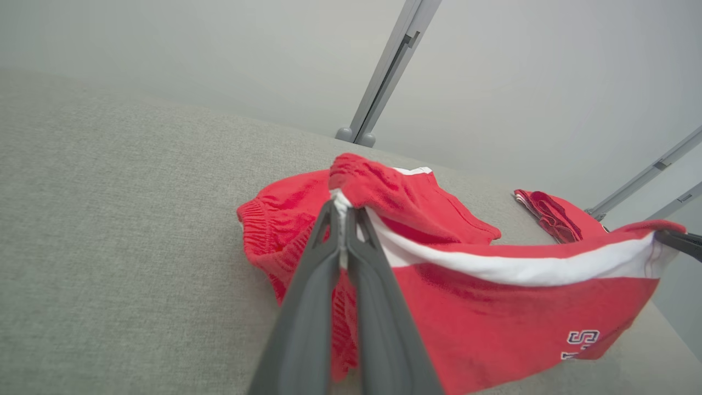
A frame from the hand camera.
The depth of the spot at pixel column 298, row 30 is 0.545m.
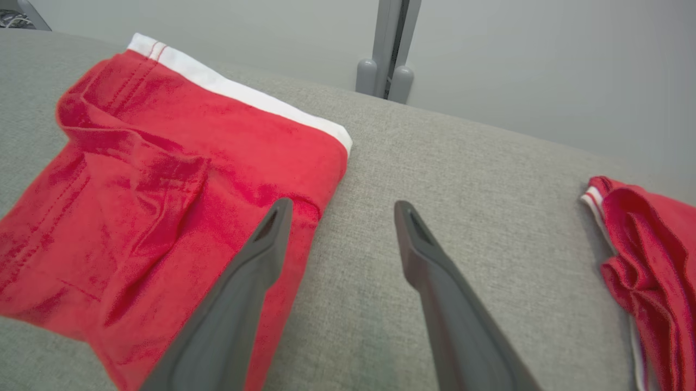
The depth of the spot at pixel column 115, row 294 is 0.107m.
